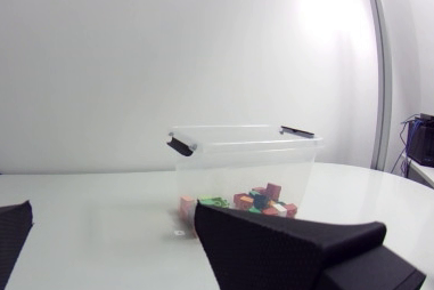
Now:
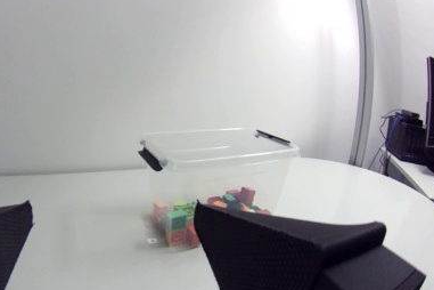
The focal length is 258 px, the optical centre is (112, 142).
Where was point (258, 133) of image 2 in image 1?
[282, 129]
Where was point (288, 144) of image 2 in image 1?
[312, 136]
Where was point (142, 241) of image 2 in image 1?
[169, 233]
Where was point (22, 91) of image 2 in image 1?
[50, 90]
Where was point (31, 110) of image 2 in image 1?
[58, 108]
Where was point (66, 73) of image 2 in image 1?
[94, 73]
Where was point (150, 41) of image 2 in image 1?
[176, 44]
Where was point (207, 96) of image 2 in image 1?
[232, 99]
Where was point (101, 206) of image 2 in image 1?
[127, 201]
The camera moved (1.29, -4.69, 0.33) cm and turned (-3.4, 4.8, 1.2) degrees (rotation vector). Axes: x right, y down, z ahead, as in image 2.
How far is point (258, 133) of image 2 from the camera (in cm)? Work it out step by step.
Same point in image 1: (282, 129)
Lens distortion: too large to triangulate
Depth by eye ≈ 51.3 cm
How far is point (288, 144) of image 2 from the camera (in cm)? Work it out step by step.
Same point in image 1: (312, 136)
Lens distortion: too large to triangulate
Depth by eye ≈ 42.0 cm
